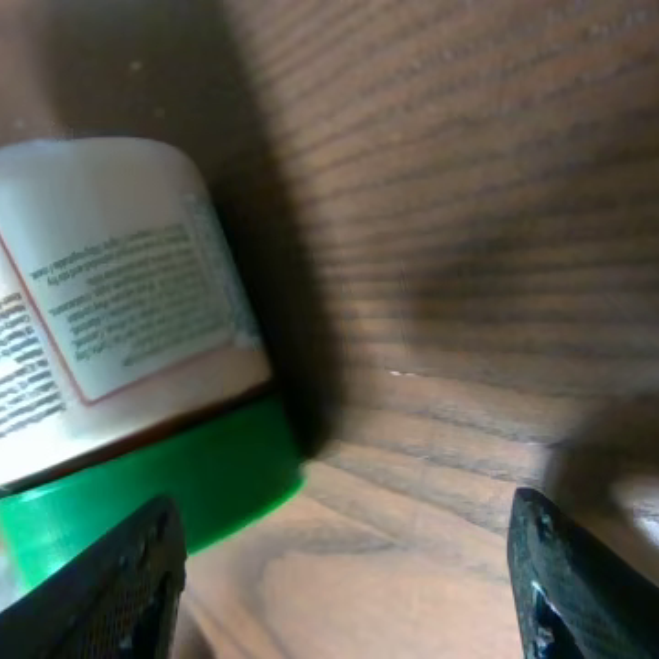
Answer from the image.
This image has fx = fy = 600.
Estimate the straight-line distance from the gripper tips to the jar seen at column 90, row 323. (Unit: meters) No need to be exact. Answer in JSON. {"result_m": 0.06}
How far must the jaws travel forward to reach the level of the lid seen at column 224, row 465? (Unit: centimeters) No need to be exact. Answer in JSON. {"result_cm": 2}
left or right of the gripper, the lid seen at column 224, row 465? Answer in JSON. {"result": "left"}
